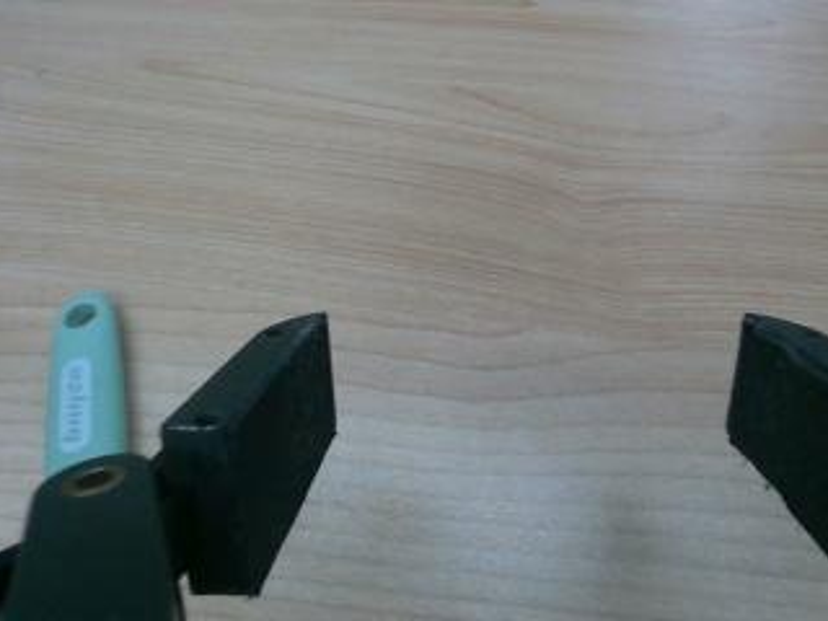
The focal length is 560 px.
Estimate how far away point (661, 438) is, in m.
0.14
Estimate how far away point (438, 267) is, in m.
0.16
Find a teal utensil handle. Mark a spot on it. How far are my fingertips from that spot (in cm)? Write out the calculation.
Where the fingertips would meet: pixel (530, 342), depth ≈ 11.2 cm
Teal utensil handle: pixel (89, 407), depth ≈ 13.2 cm
Forward = object depth - fingertip depth = 13.2 - 11.2 = 2.0 cm
Right of the fingertips ≈ -10.2 cm
Down from the fingertips ≈ 1.6 cm
Distance = √(forward² + right² + down²) = √(2.0² + (-10.2)² + 1.6²) = 10.5 cm
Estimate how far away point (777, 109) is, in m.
0.20
